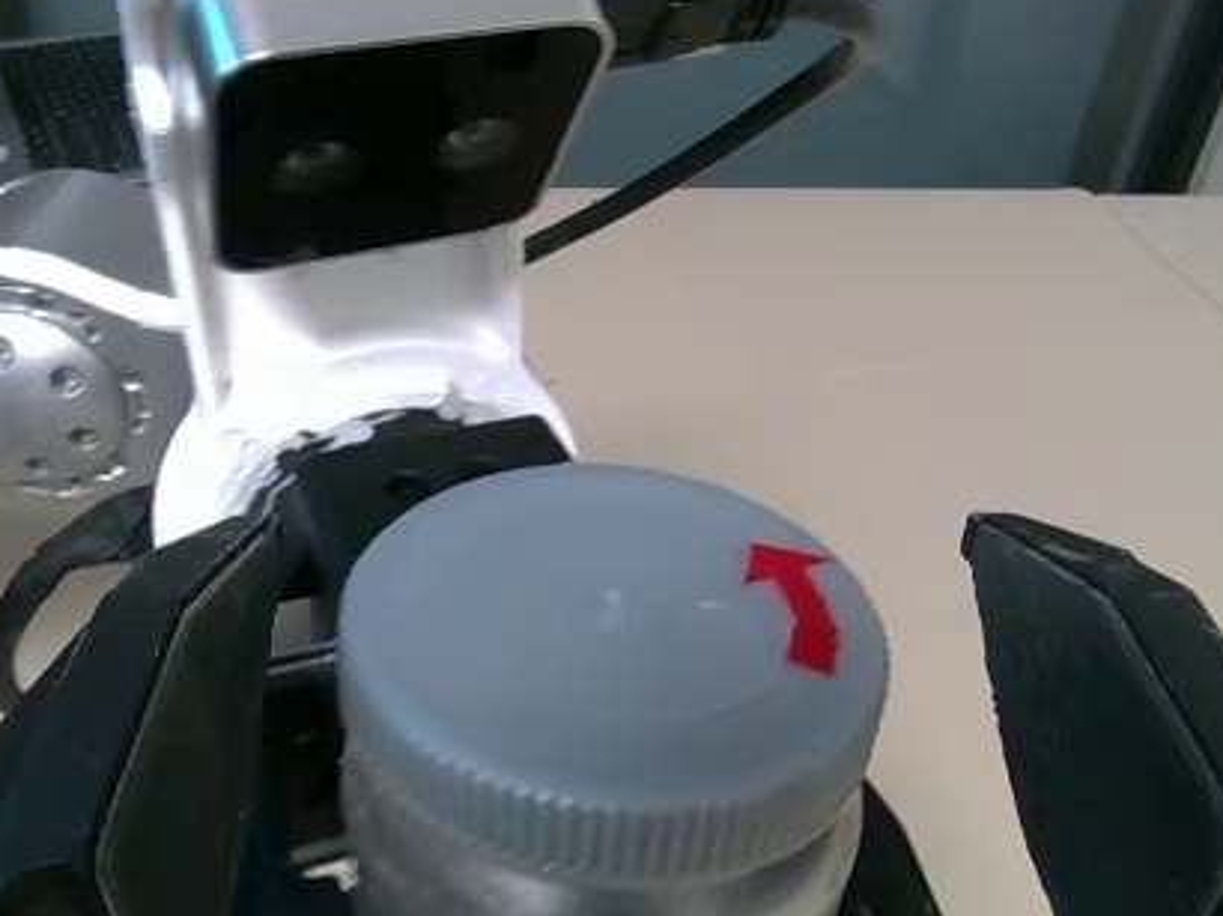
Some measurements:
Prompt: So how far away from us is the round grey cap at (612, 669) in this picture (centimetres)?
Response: Approximately 10.7 centimetres.

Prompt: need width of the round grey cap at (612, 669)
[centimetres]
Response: About 5.0 centimetres across.

